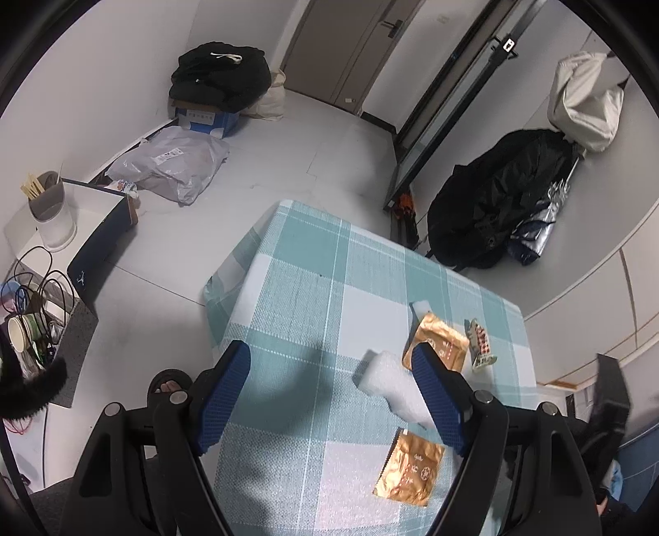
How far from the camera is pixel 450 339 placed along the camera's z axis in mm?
232

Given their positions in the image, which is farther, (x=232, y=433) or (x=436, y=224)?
(x=436, y=224)

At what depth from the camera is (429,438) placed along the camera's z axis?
184 mm

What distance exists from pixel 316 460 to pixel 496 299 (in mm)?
355

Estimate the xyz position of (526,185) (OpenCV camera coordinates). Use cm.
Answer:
(41.4, -20.0, 38.1)

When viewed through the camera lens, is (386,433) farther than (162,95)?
No

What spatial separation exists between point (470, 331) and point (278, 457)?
252 millimetres

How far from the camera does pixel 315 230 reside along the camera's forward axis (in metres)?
0.260

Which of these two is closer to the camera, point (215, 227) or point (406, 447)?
point (406, 447)

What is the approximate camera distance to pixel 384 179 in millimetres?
1364

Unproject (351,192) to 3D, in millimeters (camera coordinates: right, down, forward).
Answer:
(108, -418, 1140)

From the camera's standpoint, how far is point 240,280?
358 mm

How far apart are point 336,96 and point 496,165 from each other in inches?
79.47

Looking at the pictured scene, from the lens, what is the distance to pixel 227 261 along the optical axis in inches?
15.22

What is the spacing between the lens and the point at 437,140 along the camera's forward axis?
798mm

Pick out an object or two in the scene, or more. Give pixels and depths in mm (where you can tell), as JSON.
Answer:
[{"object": "candy wrapper", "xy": [480, 342], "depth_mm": 252}, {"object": "dark jacket", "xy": [494, 202], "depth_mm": 444}, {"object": "white side table", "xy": [88, 205]}, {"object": "blue box", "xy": [205, 117], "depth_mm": 890}]

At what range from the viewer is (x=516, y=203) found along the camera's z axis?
420mm

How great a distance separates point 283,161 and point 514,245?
3.269 ft
